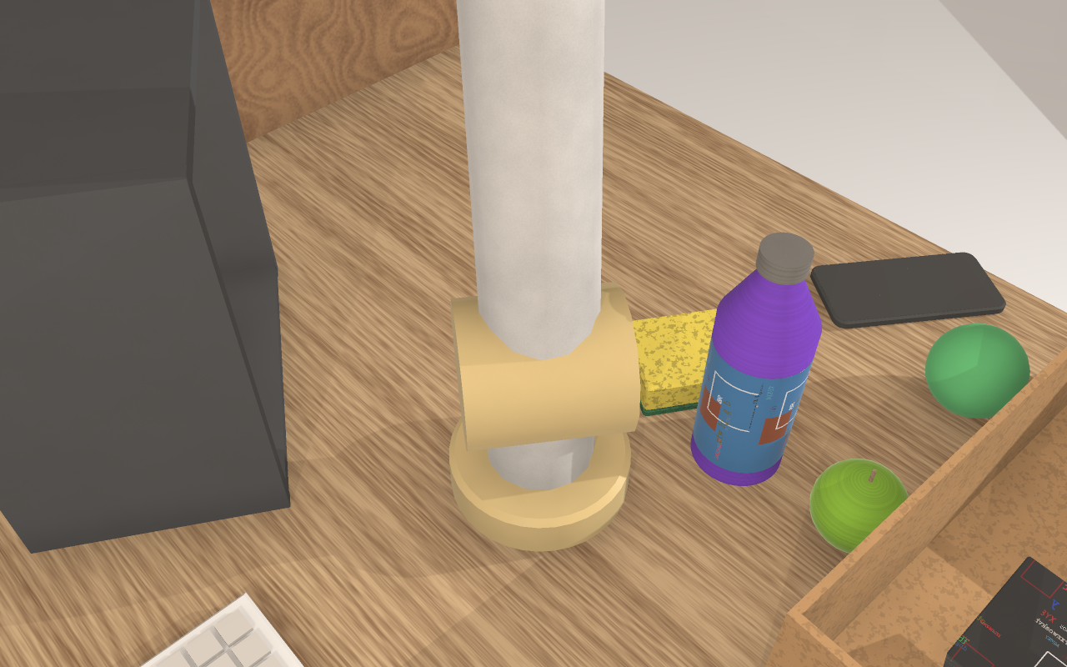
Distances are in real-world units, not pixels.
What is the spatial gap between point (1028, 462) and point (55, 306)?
61.0cm

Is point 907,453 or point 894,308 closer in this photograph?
point 907,453

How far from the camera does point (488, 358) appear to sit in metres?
0.52

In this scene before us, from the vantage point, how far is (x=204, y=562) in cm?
59.9

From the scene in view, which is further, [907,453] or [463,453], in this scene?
[907,453]

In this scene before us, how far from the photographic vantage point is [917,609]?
1.885 ft

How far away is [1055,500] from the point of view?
0.63m

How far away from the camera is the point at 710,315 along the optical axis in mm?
710

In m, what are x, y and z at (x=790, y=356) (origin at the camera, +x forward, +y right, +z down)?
(0.549, 0.148, 0.013)

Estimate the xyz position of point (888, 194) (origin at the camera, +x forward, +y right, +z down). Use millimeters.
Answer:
(2329, 867, -339)

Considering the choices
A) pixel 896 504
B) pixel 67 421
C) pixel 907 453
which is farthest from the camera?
pixel 907 453

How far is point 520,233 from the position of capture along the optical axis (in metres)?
0.48

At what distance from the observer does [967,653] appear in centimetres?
48.9

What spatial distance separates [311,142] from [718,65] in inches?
81.26

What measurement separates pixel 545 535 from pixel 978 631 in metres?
0.24

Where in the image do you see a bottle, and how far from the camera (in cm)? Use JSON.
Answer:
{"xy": [758, 365], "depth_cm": 55.6}

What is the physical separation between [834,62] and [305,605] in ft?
8.47

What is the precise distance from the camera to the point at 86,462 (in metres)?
0.55
